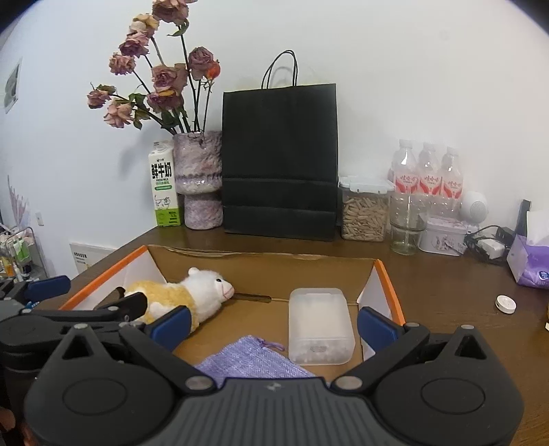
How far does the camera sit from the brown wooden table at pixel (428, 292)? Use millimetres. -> 343
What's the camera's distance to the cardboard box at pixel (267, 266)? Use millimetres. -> 324
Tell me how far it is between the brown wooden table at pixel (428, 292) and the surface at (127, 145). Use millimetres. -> 919
